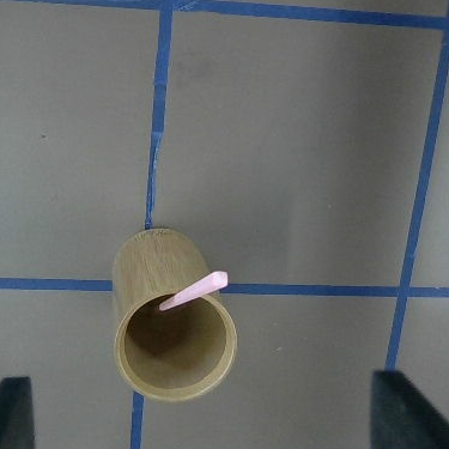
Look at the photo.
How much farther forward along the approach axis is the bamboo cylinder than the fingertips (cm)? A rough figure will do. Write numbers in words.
Twenty-five centimetres
